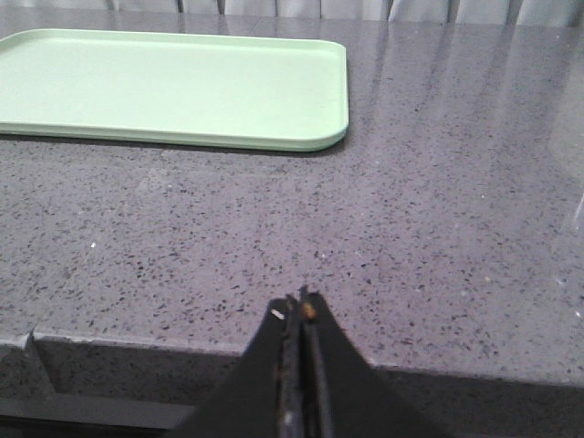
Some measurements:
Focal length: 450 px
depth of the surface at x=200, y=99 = 38 centimetres
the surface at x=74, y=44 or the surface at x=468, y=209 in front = The surface at x=468, y=209
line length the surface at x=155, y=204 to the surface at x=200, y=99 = 15 centimetres
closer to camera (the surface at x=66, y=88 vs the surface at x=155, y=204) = The surface at x=155, y=204
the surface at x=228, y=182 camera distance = 28 centimetres
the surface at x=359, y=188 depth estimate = 27 centimetres
